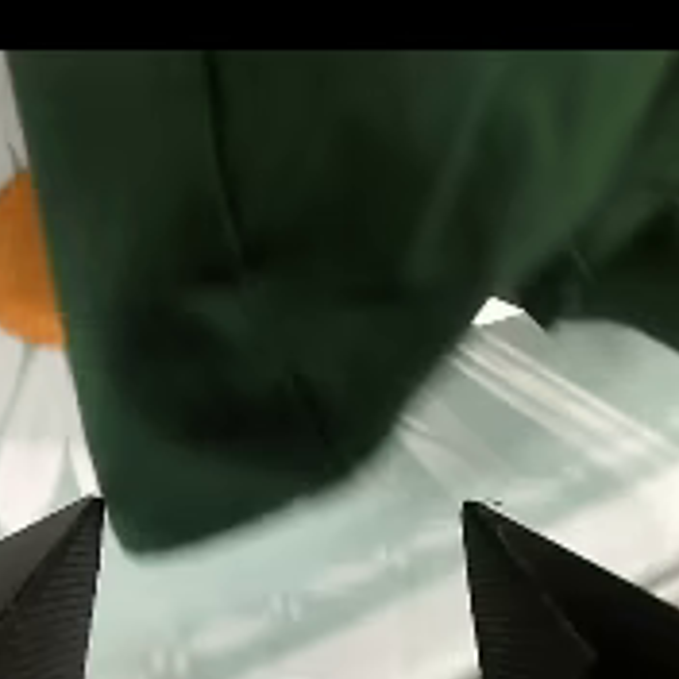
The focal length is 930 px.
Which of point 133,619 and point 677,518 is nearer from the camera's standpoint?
point 133,619

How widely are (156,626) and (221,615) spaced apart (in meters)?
0.02

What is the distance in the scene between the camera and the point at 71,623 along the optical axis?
10.6cm

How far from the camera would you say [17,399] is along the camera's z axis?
184 mm

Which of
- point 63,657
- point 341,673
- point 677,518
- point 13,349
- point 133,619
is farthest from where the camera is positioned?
point 677,518

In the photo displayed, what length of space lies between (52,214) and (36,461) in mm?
54

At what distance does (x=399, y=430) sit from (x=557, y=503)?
78 mm

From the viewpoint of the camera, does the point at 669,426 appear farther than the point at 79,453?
Yes

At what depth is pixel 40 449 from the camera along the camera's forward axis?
0.19 metres

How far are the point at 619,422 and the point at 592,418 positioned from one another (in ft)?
0.04

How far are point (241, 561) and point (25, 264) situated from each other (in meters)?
0.10

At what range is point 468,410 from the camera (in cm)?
25.6

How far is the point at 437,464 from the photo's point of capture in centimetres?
25.9

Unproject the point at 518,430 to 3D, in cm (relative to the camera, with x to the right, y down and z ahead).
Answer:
(5.2, 2.6, 27.1)

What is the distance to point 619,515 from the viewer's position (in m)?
0.32

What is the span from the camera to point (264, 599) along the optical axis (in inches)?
9.56

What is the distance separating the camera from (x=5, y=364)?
180mm

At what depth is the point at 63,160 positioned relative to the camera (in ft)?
0.56

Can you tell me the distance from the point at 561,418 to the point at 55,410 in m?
0.15

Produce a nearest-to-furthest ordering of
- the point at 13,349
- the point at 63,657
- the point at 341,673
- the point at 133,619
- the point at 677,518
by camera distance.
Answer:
the point at 63,657 → the point at 13,349 → the point at 133,619 → the point at 341,673 → the point at 677,518

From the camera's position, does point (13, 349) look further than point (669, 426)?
No

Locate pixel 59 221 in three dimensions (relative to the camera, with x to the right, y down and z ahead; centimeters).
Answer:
(-5.2, -2.2, 17.3)

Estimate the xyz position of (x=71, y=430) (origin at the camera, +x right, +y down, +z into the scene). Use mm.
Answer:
(-57, 19, 193)
